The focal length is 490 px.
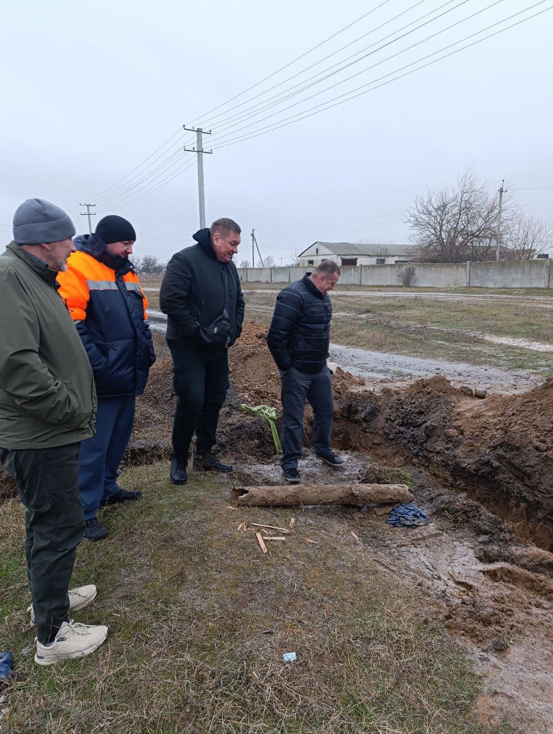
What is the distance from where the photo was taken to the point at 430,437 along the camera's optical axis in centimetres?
536

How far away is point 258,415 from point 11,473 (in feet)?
12.7

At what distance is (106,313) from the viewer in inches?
129

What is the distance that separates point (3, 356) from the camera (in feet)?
6.72

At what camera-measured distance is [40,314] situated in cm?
220

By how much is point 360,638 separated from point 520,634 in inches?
35.3

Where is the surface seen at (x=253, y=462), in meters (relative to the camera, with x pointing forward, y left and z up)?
(5.13, 0.24, -1.00)

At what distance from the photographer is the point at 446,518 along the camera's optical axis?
3932mm

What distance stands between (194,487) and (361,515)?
4.62 feet

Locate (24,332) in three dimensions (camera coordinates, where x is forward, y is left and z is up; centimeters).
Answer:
(208, 107, 15)

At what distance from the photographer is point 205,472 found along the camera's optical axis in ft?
14.8

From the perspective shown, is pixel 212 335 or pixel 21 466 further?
pixel 212 335

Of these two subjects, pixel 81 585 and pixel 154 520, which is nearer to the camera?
pixel 81 585

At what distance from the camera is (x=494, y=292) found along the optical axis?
27.8 meters

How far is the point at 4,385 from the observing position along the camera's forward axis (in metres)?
2.10

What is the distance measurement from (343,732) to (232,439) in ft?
12.3

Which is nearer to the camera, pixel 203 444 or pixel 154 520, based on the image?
pixel 154 520

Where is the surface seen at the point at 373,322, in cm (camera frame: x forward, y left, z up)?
(1578, -314, 143)

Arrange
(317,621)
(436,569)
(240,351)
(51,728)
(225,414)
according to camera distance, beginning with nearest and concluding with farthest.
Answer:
(51,728) → (317,621) → (436,569) → (225,414) → (240,351)

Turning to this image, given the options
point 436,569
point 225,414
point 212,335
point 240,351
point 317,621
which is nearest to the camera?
point 317,621

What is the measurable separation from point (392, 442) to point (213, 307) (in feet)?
9.69

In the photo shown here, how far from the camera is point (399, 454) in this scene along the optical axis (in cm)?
559

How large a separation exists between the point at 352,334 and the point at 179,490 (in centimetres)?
1047
